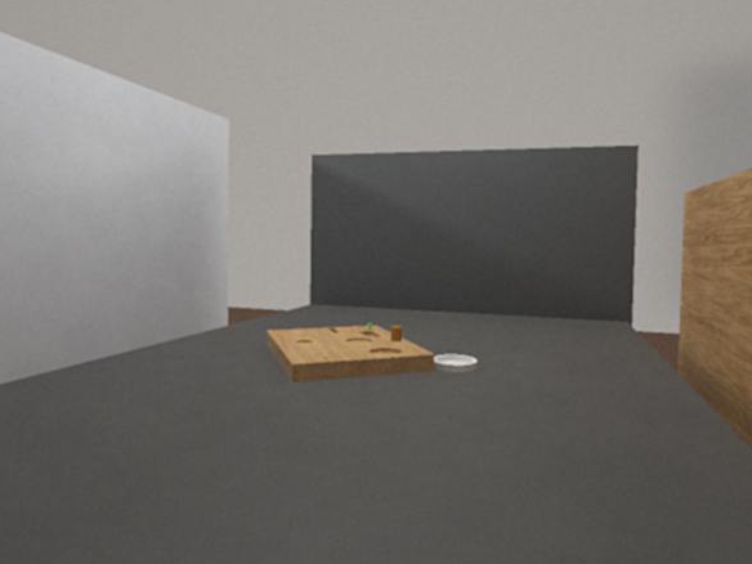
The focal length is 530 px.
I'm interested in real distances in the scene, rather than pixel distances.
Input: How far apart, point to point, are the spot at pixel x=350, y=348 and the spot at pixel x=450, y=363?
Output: 12.4 cm.
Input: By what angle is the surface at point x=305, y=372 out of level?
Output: 90 deg.
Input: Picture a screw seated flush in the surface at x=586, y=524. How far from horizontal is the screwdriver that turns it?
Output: 90 deg.
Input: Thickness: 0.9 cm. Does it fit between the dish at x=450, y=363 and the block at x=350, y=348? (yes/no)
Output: No.
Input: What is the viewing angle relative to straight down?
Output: 85 deg.
